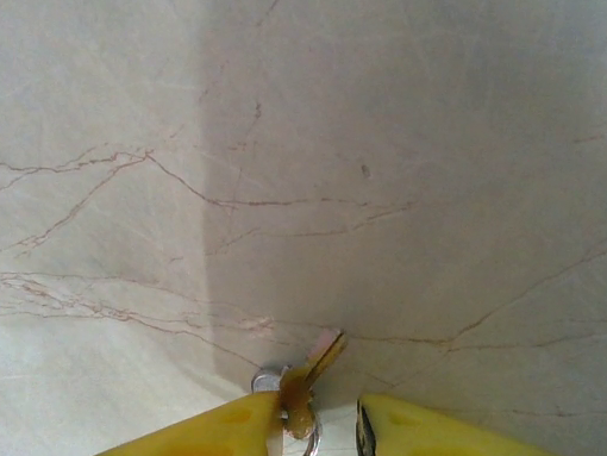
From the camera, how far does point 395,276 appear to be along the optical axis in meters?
0.078

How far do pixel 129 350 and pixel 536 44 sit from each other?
97 mm

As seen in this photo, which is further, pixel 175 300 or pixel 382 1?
pixel 175 300

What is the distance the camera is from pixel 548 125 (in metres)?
0.064

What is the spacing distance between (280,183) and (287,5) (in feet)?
0.089

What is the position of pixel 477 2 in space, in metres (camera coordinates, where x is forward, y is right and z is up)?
(0.061, 0.023, 0.030)

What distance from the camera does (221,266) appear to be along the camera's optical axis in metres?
0.089

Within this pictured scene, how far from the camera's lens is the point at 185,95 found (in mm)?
79

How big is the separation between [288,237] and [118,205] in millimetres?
35

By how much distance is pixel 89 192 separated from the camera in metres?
0.093

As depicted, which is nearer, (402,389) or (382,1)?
(382,1)

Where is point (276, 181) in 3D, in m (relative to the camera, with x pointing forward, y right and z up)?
(0.079, -0.004, 0.008)

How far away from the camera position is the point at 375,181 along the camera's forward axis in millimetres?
74

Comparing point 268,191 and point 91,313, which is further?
point 91,313

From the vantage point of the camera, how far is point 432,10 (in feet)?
0.208

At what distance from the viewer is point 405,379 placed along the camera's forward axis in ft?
0.278

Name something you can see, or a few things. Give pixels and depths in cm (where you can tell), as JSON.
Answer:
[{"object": "small key", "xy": [312, 372], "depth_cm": 9.0}, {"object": "silver ring", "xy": [304, 450]}]
